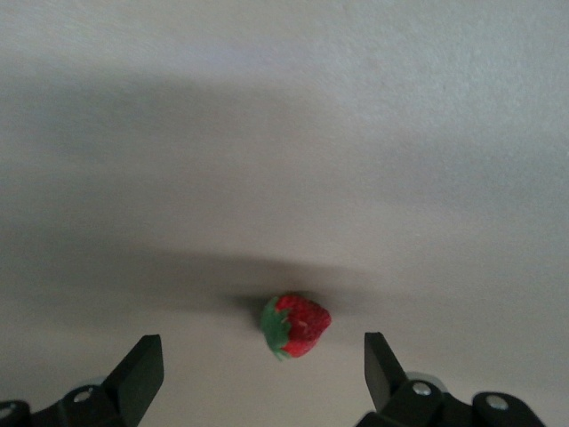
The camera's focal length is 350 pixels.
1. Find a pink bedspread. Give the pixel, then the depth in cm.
I don't see a pink bedspread.
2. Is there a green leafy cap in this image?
Yes
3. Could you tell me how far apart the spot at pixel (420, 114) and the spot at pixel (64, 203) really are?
18.0 cm
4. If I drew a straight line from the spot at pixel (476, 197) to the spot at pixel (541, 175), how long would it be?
3.3 cm
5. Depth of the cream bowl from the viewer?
I don't see a cream bowl.
